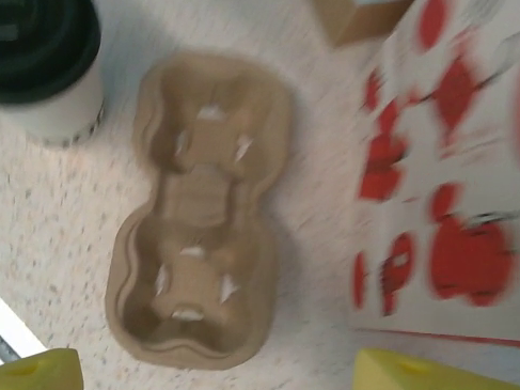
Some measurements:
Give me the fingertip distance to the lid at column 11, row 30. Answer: 19.6 centimetres
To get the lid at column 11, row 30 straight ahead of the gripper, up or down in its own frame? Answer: up
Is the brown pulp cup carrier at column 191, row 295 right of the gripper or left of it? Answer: left
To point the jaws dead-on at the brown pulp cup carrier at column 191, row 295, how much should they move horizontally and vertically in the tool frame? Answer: left: 1.6 centimetres, down: 11.3 centimetres
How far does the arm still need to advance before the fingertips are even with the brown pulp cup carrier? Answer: 17.5 centimetres
